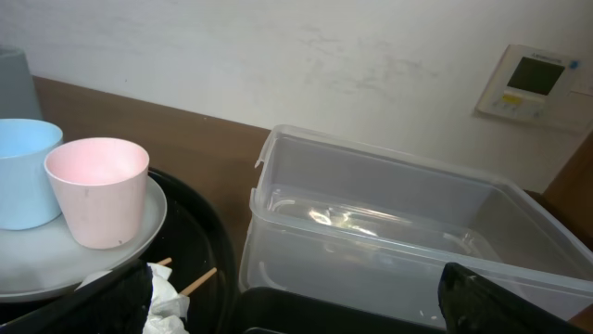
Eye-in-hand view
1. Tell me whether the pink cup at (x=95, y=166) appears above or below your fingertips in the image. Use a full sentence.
The pink cup at (x=95, y=166) appears above the fingertips in the image.
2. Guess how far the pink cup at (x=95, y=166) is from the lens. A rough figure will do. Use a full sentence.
The pink cup at (x=95, y=166) lies at roughly 283 millimeters from the camera.
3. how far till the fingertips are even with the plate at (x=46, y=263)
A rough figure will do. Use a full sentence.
The forward offset of the plate at (x=46, y=263) from the gripper's fingertips along the tool axis is 124 millimeters.
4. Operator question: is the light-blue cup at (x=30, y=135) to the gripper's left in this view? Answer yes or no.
Yes
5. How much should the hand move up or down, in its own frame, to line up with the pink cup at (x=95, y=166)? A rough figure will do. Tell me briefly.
Go 47 millimeters down.
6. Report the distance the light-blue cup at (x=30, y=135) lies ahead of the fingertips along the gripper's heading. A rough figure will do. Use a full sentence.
For the fingertips to be even with the light-blue cup at (x=30, y=135), the arm must advance 199 millimeters.
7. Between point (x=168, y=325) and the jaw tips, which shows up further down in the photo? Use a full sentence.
Point (x=168, y=325) is further down in the photo.
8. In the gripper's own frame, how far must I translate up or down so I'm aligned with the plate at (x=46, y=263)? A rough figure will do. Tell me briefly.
Go 111 millimeters down.
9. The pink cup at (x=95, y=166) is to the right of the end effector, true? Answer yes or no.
No
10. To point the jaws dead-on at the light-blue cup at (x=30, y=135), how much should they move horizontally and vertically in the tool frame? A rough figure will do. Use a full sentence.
Move the gripper 256 millimeters to the left and 21 millimeters down.
